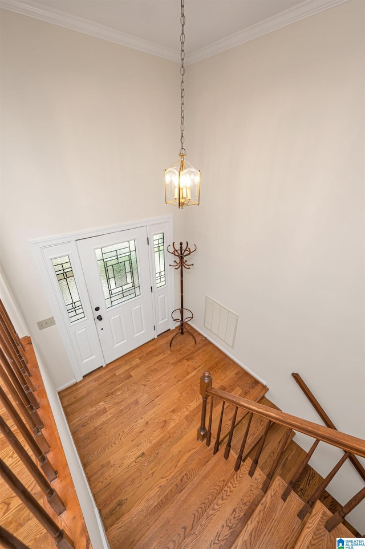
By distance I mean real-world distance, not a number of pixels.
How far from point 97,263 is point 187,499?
99.8 inches

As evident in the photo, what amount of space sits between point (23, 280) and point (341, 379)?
3.37 m

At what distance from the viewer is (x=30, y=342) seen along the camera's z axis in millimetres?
2381

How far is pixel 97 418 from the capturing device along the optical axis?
2.76 meters

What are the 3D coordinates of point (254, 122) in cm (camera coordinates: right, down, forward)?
(73, -155, 229)

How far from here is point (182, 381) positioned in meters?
3.20

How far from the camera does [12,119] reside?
1936 mm

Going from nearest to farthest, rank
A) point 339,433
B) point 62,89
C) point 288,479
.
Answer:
point 339,433
point 62,89
point 288,479

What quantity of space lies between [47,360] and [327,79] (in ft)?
13.0

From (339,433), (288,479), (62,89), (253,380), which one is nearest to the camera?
(339,433)

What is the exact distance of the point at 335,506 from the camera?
97.1 inches

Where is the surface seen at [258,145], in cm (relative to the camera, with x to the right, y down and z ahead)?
(78, -133, 231)

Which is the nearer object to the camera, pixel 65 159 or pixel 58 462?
pixel 58 462

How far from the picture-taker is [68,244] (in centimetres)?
257

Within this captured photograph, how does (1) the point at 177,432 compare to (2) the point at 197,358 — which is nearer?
(1) the point at 177,432

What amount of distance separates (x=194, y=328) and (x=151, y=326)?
819mm

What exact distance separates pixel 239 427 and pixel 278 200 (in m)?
2.66

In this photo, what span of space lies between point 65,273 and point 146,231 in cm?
118

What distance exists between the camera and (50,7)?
180 cm

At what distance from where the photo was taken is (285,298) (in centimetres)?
250

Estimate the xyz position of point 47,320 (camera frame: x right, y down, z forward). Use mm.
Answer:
(-1586, 537, 2641)

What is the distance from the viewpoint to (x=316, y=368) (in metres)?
2.39

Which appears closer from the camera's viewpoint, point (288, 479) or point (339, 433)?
point (339, 433)
